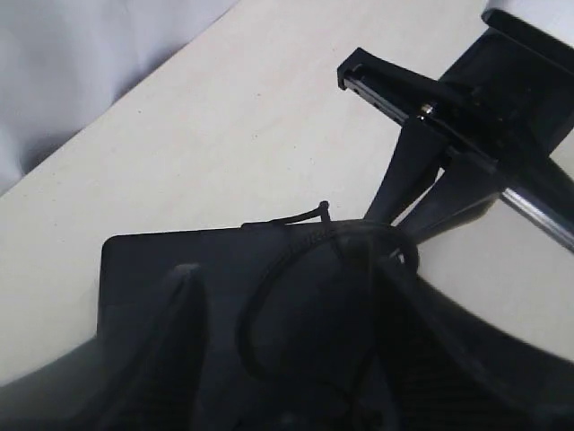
**Question:** How far would my fingertips travel in a straight line to get to the case at column 170, row 261 (inches)? No need to be exact.
**Answer:** about 11 inches

